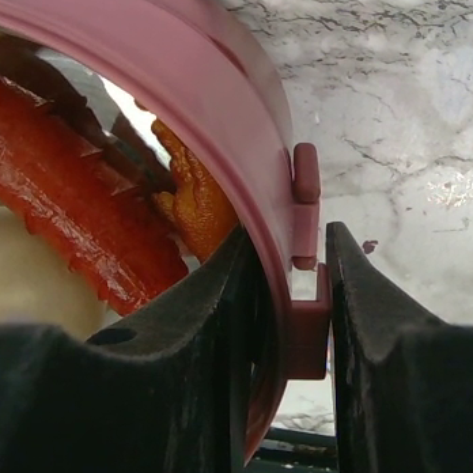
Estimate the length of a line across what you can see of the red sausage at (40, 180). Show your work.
Real size: about 2.6 cm
Endpoints: (14, 212), (79, 135)
Apparent size = sqrt((79 - 14)^2 + (212 - 135)^2) = 101 px
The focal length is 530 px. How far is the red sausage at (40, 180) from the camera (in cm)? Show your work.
Depth = focal length * real size / apparent size = 530 * 2.6 / 101 = 13.6 cm
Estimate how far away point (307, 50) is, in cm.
25.5
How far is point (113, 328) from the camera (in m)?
0.08
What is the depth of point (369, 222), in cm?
28.8
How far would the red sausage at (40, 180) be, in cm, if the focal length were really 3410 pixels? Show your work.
Depth = focal length * real size / apparent size = 3410 * 2.6 / 101 = 87.8 cm
